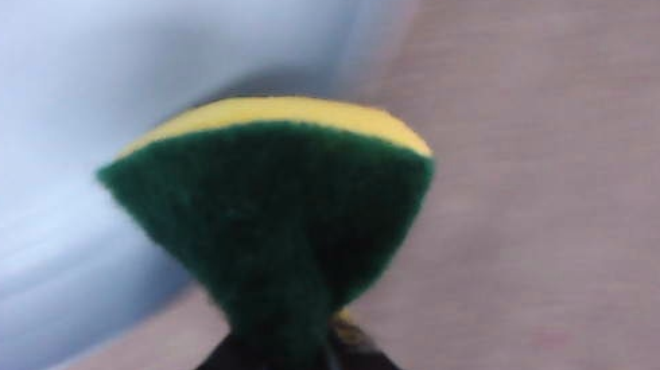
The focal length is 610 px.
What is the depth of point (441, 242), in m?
0.30
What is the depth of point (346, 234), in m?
0.11
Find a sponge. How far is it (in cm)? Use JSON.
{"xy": [286, 198], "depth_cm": 10.1}
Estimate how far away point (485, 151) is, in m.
0.31
